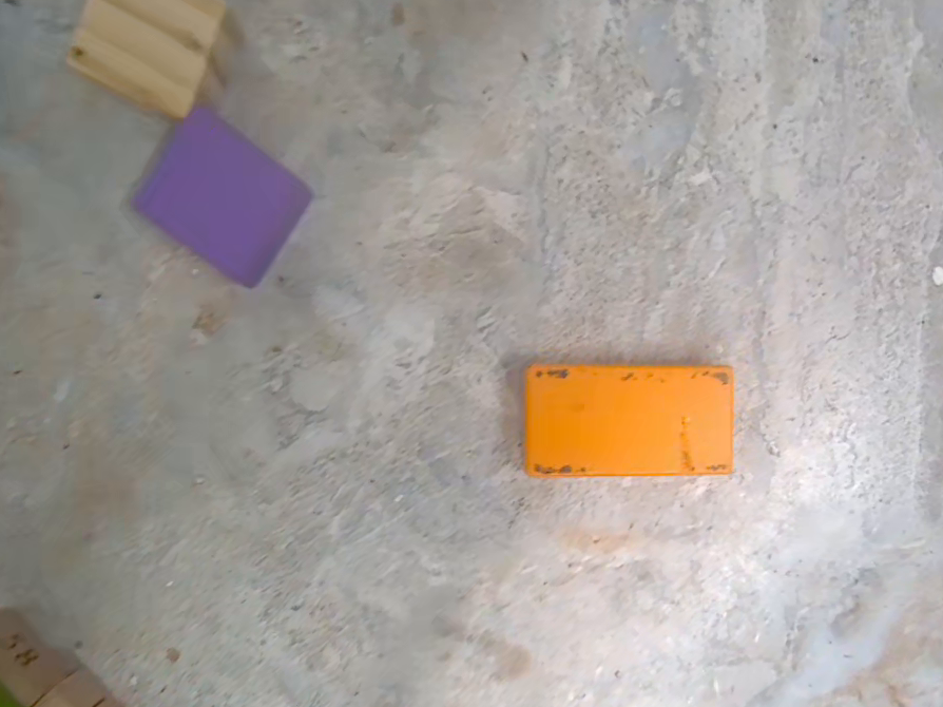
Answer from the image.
Should someone behind the camera, looking the same way, grab the orange bar with their left or right hand if they want to reach across their body?
left
To separate the orange bar from the purple cube near (224, 195) by inserting the gripper between them, on which side of the orange bar does it enter in the image, right or left?
left
With col = int(2 * x / width), which index would the purple cube near (224, 195) get, column 1 or column 0?
column 0
Going from the bottom of the image toward the top, which do you get to later: the orange bar or the purple cube near (224, 195)?
the purple cube
